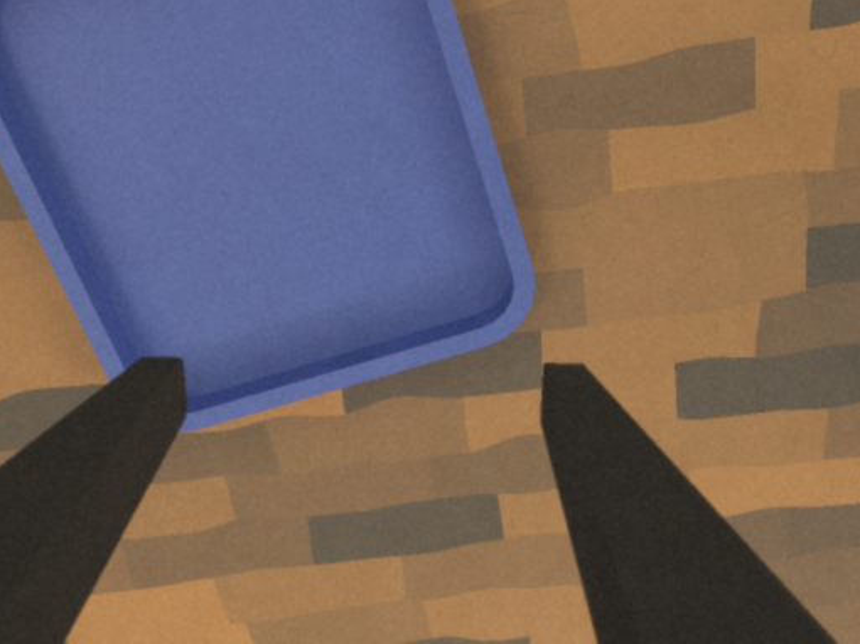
Q1. In the end effector's frame, what is the left/right and up/down move toward the spot at (x=781, y=44)?
A1. Right 129 millimeters, up 47 millimeters

Q2. What's the distance between the gripper's fingertips and the tray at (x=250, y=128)?
A2. About 162 millimeters

Q3. How does the arm need to move the fingertips, in the gripper frame, to reach the spot at (x=314, y=100)?
A3. Left 28 millimeters, up 28 millimeters, forward 153 millimeters

Q4. How far away along the pointing direction is the spot at (x=781, y=44) from the gripper fingertips?
A4. About 154 millimeters

